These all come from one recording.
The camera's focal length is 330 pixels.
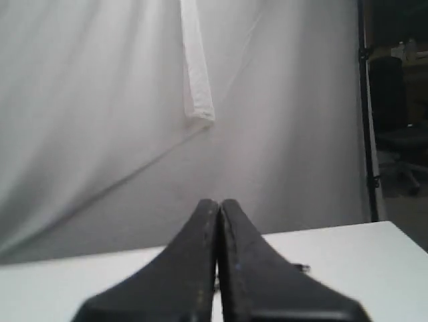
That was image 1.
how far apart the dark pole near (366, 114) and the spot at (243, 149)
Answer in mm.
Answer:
Somewhere around 415 mm.
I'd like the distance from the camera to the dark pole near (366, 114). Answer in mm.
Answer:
Looks like 1091 mm.
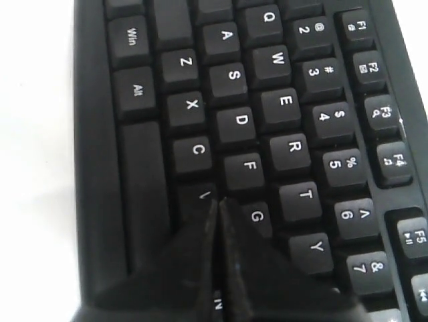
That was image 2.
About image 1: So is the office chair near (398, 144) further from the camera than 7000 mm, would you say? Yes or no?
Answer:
no
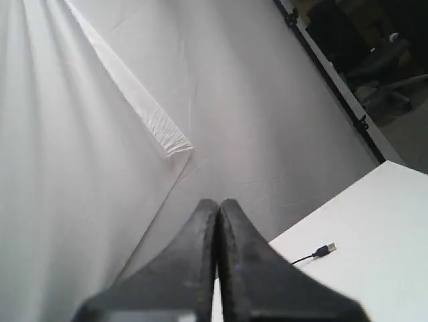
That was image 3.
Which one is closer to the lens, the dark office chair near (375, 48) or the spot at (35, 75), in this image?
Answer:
Looks like the spot at (35, 75).
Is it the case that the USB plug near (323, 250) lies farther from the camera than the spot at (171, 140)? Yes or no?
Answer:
no
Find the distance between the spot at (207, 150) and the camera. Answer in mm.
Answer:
Estimated at 1104 mm.
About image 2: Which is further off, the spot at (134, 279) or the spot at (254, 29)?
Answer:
The spot at (254, 29) is the farther one.
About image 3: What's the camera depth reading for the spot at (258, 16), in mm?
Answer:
Looks like 1084 mm.
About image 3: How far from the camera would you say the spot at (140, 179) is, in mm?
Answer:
Estimated at 1078 mm.
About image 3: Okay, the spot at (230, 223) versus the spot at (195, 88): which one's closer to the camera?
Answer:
The spot at (230, 223) is nearer the lens.
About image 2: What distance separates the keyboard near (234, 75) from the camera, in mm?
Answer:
I'd estimate 135 mm.
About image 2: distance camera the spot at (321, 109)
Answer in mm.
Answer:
I'd say 130 mm.
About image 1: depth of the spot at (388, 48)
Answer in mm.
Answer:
It's about 3083 mm away.
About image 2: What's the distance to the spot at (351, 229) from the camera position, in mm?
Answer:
About 121 mm from the camera.
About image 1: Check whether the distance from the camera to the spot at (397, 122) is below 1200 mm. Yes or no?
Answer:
no
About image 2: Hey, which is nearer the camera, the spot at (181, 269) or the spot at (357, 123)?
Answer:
The spot at (181, 269) is the nearer one.
